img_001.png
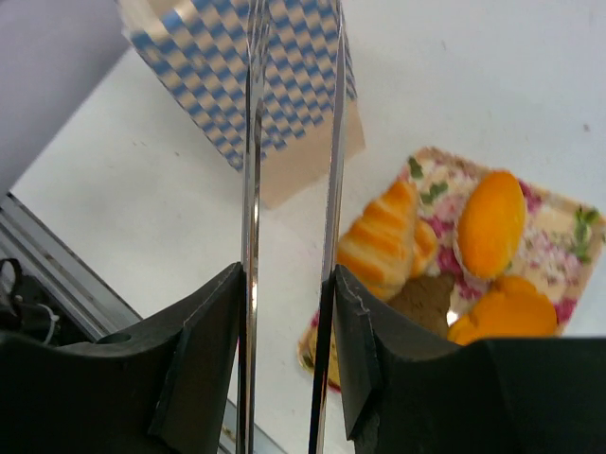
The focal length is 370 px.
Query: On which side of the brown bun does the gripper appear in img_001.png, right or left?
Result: left
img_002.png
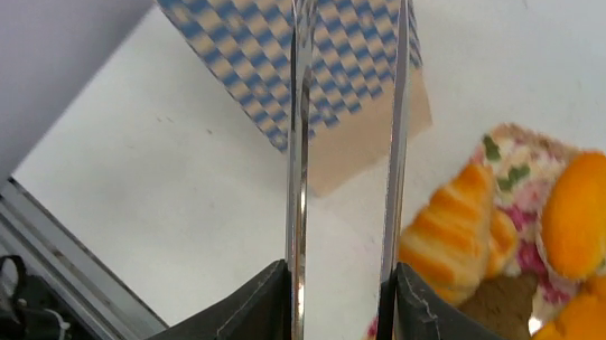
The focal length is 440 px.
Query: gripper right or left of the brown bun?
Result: left
